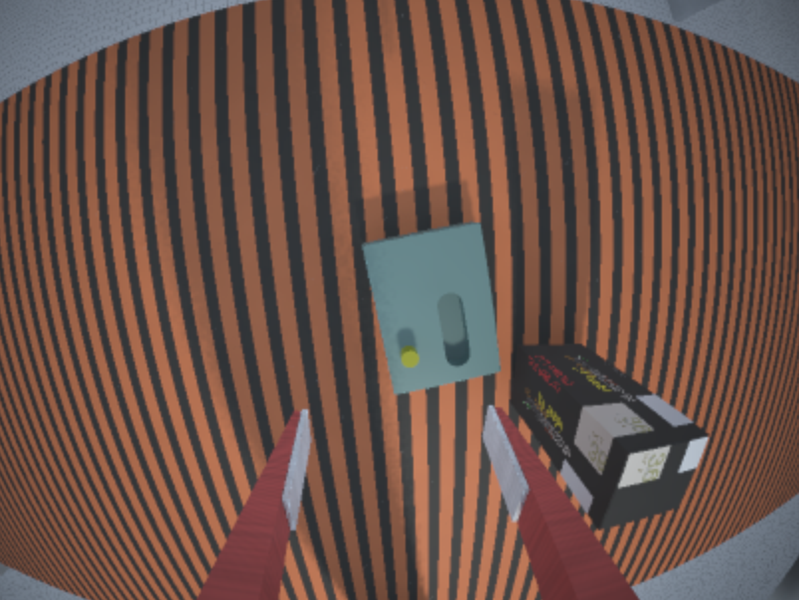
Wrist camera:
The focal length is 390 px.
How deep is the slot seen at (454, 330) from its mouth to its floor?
1.1cm
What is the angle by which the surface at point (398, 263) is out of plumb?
90 degrees
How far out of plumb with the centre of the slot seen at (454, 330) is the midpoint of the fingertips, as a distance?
4.5cm
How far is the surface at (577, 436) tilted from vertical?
0 degrees
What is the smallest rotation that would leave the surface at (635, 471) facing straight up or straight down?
1 degree
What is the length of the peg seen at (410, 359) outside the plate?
1.1cm
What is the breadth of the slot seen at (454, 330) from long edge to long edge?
1.7cm
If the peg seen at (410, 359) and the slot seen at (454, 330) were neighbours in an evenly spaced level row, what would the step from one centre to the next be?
3.3cm
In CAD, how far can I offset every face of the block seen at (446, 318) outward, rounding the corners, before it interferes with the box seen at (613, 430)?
2.0cm
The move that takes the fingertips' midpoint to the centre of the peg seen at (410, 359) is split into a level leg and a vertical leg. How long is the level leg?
2.3cm
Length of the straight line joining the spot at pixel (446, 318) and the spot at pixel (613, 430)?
13.3cm
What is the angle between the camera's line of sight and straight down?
13 degrees
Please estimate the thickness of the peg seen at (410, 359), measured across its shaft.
1.1cm
